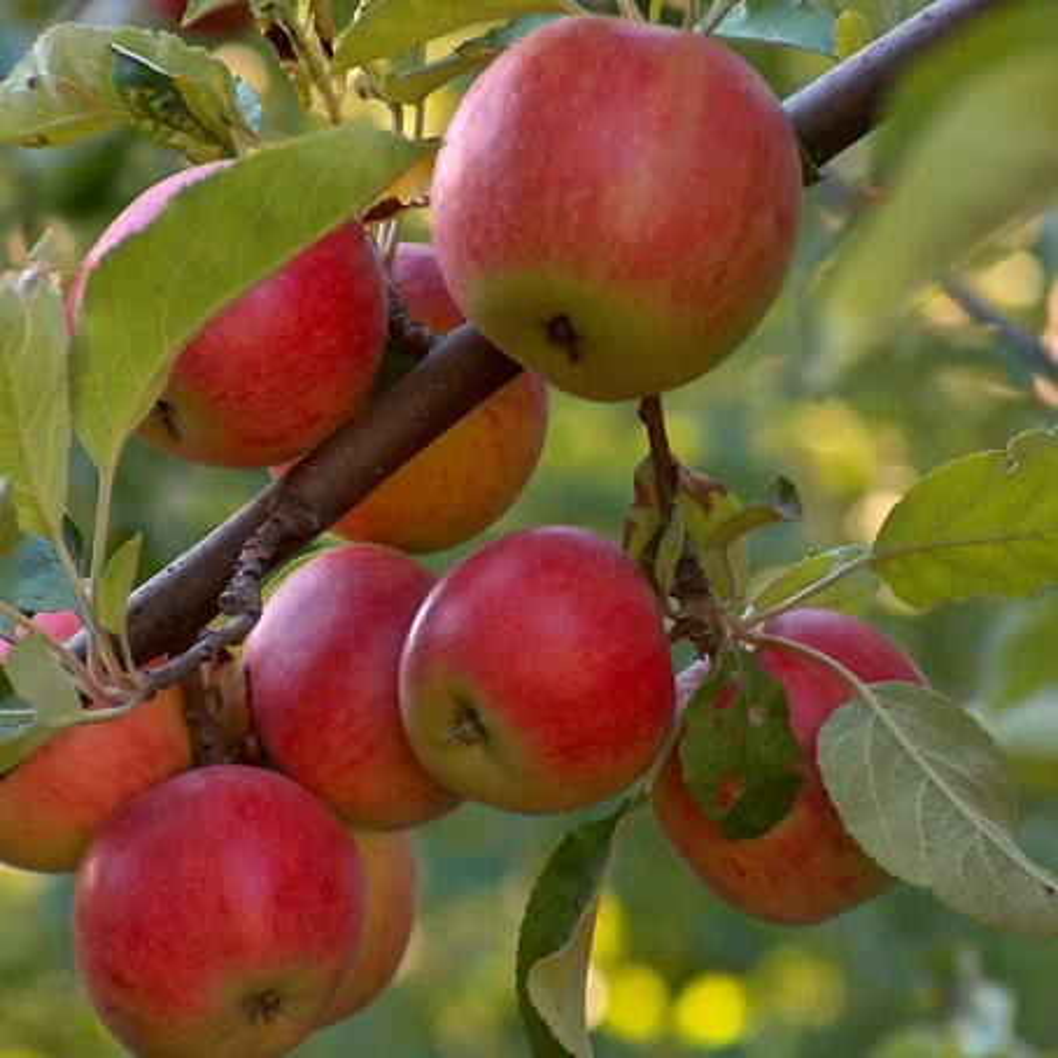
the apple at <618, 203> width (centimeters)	7
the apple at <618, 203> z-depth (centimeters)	54
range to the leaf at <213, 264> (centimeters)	53
